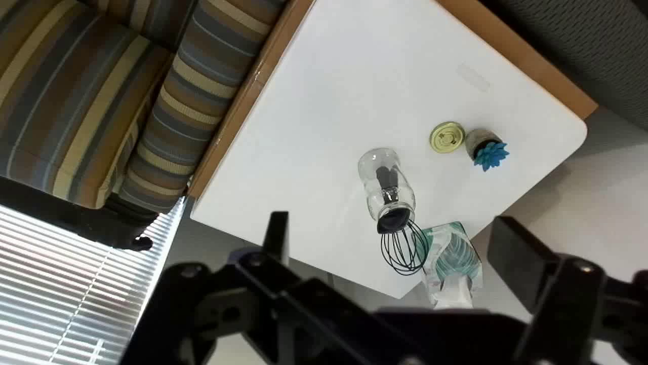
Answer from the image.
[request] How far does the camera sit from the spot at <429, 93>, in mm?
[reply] Approximately 682 millimeters.
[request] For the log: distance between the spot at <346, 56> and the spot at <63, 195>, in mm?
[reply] Approximately 569 millimeters.
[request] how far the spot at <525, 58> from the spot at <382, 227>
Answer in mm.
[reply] Approximately 398 millimeters.
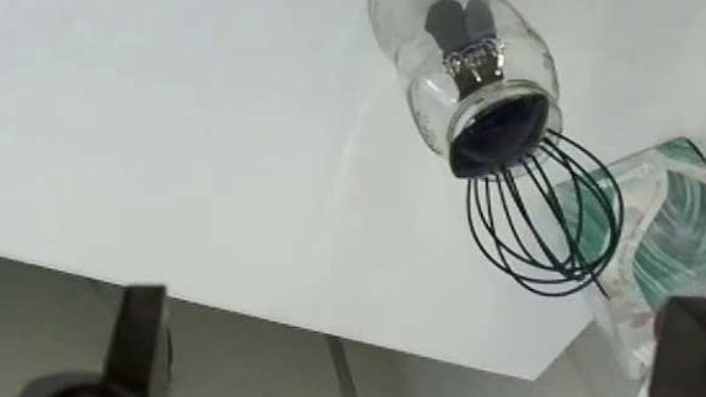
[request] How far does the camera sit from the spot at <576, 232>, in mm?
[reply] Approximately 739 millimeters.
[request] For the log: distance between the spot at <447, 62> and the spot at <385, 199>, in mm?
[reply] Approximately 252 millimeters.
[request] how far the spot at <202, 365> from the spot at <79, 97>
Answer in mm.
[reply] Approximately 775 millimeters.
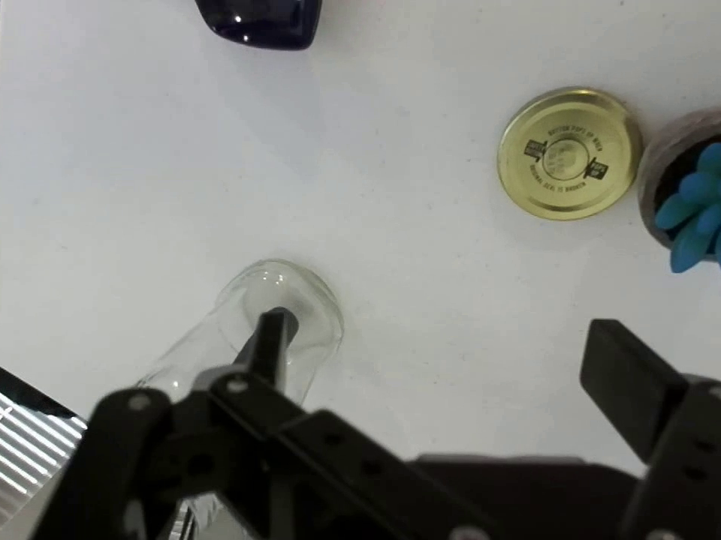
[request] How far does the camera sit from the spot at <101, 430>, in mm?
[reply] Approximately 97 millimeters.
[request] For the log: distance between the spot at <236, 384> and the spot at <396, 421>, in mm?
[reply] Approximately 324 millimeters.
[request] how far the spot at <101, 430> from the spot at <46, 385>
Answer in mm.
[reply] Approximately 517 millimeters.
